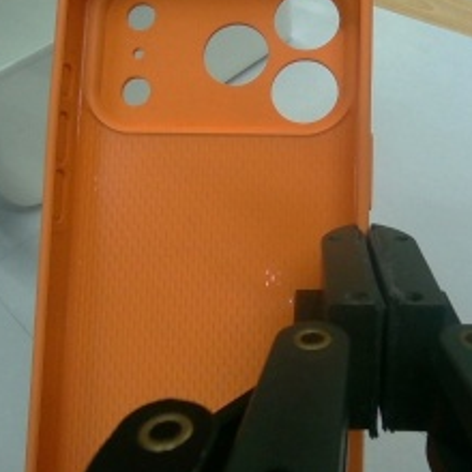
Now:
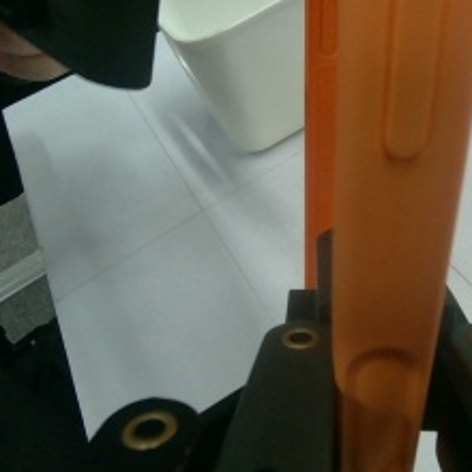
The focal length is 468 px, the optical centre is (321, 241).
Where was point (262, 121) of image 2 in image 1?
[35, 173]
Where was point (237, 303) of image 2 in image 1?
[23, 363]
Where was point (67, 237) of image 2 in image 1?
out of view
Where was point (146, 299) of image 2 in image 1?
out of view
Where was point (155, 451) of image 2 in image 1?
on the gripper
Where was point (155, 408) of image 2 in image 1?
on the gripper
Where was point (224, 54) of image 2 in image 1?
out of view
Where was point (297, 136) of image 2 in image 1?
hidden
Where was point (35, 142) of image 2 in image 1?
out of view
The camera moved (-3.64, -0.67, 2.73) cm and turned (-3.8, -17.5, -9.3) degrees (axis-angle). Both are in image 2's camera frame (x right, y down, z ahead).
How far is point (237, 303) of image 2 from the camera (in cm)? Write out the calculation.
In image 1: (23, 363)
Lens distortion: small
Without the rotation = (23, 363) rotated by (3.8, 17.5, 9.3) degrees = (187, 285)
Shift in x = 187 − 237 = -50 px
Pixels from centre = 187 − 321 = -134 px
Depth = (focal length × move right − pixels from centre × move ahead) ÷ shift = (468 × (-3.64) − (-134) × 2.73) ÷ (-50) = (-1703.52 − (-365.82)) ÷ (-50) = -1337.7 ÷ (-50) = 26.8 cm
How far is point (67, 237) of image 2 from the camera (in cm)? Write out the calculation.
In image 1: out of view, so can't triangulate
Depth ≈ 31.7 cm
